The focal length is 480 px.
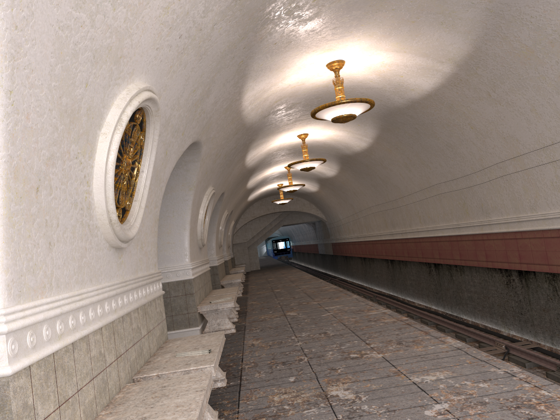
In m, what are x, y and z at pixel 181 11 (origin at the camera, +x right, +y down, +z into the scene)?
(-0.72, -1.45, 3.54)

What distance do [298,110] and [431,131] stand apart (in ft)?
8.78

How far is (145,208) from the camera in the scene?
459 cm

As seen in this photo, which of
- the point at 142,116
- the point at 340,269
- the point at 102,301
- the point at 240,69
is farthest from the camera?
the point at 340,269

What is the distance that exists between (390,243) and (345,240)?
24.0ft

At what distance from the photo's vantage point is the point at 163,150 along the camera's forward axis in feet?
15.9

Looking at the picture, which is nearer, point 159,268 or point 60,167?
point 60,167

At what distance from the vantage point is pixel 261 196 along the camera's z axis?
24.7 m

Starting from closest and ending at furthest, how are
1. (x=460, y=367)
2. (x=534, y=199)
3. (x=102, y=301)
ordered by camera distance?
1. (x=102, y=301)
2. (x=460, y=367)
3. (x=534, y=199)

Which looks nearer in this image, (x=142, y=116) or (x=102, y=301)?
(x=102, y=301)

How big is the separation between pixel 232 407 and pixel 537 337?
6.44 meters

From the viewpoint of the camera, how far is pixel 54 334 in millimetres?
2365

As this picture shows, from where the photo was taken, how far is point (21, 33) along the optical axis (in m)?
1.92

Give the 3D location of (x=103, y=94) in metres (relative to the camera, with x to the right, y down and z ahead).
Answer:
(-1.07, -0.70, 2.92)

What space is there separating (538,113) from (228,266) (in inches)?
580

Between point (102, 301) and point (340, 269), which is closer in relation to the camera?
point (102, 301)

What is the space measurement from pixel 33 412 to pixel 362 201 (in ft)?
53.6

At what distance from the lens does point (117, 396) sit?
312 cm

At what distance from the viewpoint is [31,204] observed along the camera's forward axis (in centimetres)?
221

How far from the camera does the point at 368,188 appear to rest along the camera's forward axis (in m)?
16.1

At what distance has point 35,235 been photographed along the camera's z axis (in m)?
2.26

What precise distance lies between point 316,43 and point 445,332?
6742mm

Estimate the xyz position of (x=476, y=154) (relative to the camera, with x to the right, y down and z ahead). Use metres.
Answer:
(3.57, -1.01, 8.84)
